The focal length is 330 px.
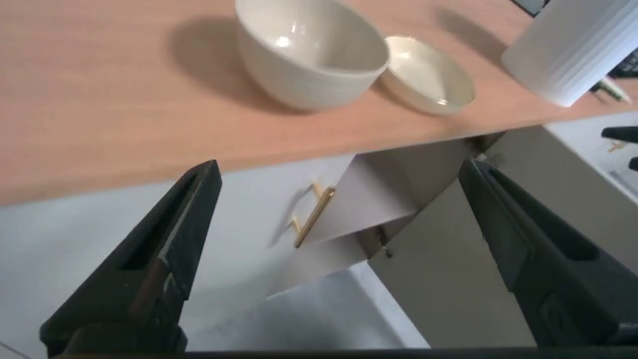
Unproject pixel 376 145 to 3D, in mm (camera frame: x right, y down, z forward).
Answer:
(61, -40, 341)

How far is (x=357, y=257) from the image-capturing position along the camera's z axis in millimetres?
1026

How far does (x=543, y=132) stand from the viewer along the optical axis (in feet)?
1.810

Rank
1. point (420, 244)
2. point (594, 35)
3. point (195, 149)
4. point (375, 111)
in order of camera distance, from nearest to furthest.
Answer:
point (195, 149) < point (375, 111) < point (594, 35) < point (420, 244)

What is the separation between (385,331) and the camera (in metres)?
1.054

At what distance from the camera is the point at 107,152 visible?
21.7cm

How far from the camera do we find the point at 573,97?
0.566m

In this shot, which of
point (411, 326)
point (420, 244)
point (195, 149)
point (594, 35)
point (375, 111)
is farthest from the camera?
point (411, 326)

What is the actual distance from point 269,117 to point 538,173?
0.516 m

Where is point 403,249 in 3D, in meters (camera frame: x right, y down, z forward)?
(0.228, 0.179, 0.873)

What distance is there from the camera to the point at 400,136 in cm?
36.1

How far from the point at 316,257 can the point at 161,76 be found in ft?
2.519

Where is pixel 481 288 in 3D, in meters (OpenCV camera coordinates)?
(0.364, 0.234, 0.716)

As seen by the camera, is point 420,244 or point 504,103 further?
point 420,244

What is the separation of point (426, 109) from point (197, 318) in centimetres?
57.2

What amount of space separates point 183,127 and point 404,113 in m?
0.254

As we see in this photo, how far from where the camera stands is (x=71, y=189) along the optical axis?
0.195 meters

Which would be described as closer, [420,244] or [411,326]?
[420,244]

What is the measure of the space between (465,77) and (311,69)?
11.63 inches

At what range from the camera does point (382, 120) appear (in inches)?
14.44

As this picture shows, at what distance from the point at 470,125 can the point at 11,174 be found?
0.467m

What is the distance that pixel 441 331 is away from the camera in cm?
86.4

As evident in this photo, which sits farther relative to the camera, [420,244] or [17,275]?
[420,244]
